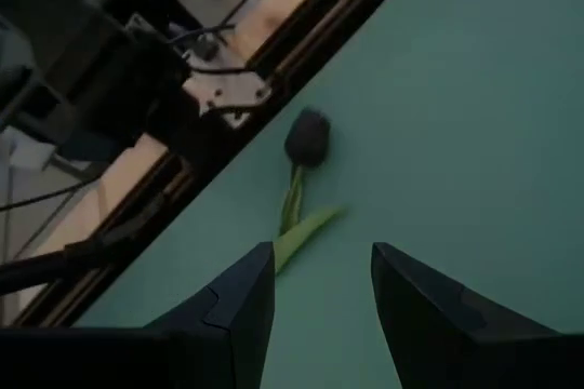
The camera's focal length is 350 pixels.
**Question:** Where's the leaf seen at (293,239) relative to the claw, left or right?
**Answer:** left

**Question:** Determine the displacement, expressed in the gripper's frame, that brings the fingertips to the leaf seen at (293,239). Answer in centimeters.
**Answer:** 1.1 centimeters left / 6.6 centimeters down / 13.6 centimeters forward

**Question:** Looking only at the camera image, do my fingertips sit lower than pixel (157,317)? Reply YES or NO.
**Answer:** NO

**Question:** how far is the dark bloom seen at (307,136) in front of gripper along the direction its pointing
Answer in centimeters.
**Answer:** about 17.7 centimeters

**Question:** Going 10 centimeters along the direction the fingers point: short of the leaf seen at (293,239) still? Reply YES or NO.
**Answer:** YES

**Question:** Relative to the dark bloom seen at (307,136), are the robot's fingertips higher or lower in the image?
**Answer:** lower

